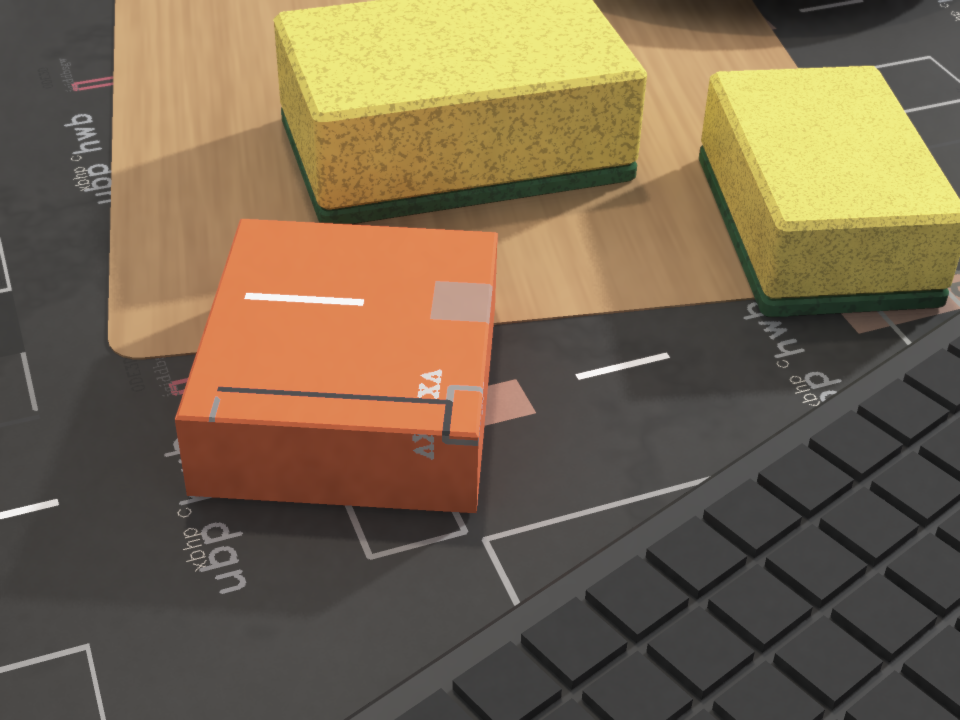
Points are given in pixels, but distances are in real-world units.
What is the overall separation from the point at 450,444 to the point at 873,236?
5.55 inches

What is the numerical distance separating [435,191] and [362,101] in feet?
0.126

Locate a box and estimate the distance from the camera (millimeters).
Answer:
(343, 368), 357 millimeters

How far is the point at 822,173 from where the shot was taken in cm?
41.6

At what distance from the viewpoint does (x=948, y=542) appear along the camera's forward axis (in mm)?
336

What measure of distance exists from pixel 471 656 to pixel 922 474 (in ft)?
0.395

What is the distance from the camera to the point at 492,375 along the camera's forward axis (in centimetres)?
39.9

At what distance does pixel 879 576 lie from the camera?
324 millimetres

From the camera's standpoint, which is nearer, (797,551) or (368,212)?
(797,551)

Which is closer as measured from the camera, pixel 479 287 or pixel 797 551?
pixel 797 551

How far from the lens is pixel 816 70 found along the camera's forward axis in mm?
461

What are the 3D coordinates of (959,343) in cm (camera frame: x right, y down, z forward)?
(12.7, -0.4, 38.6)

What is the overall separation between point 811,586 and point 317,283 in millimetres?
148

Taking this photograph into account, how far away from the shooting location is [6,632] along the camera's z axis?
0.329 m

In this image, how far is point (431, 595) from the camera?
339mm

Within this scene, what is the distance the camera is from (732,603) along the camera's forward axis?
318 mm

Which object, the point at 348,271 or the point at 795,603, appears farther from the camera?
the point at 348,271

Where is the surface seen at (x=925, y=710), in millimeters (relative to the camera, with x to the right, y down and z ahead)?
(91, 72, 297)
